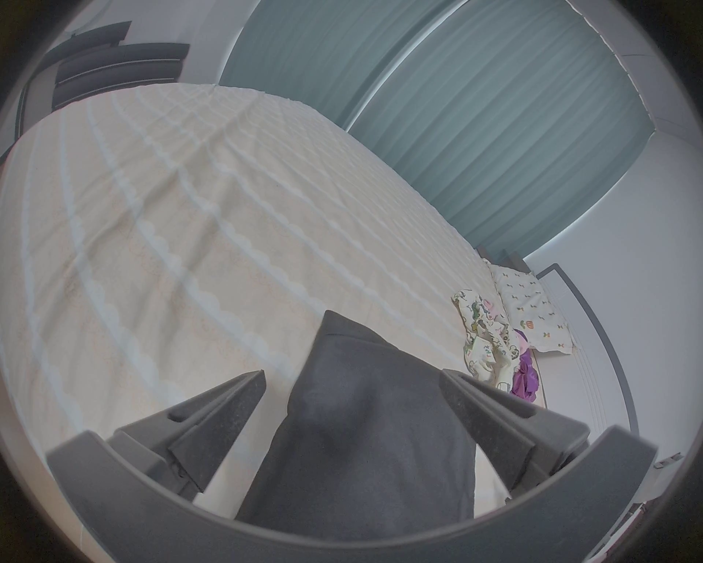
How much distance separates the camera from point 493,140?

92.5 cm

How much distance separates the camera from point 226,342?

13.9 cm

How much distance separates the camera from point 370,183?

58.4 cm

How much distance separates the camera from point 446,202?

131.1 cm

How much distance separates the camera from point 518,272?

105.4 cm

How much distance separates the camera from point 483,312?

43.0 cm

